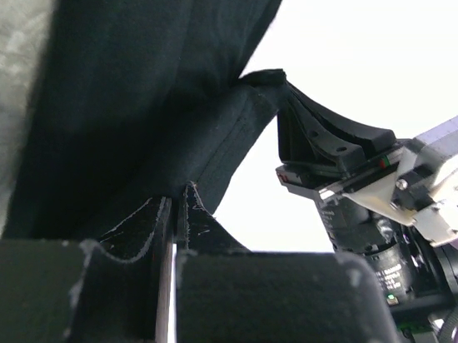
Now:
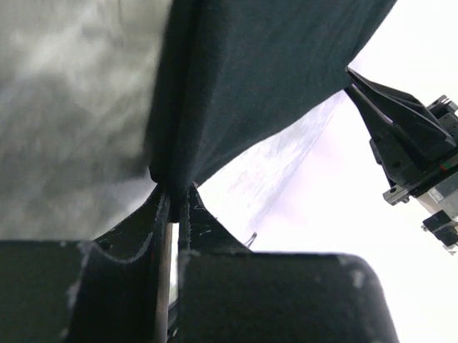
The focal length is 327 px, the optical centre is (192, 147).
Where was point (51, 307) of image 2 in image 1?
on the gripper
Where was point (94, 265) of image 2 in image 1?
on the gripper
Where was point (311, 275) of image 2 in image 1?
on the gripper
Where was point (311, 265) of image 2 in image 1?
on the gripper
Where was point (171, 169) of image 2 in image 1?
moved
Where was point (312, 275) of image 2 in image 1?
on the gripper
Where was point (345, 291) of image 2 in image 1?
on the gripper
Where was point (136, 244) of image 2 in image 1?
on the gripper
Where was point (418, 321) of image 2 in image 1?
out of view
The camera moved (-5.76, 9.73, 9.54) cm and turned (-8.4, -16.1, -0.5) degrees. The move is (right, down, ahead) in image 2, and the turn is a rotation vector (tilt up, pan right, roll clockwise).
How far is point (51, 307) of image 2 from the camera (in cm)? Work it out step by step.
Match in image 1: it moves with the camera, so can't triangulate
Estimated depth ≈ 3.0 cm
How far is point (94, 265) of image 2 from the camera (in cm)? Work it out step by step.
Match in image 1: it moves with the camera, so can't triangulate
Estimated depth ≈ 3.8 cm
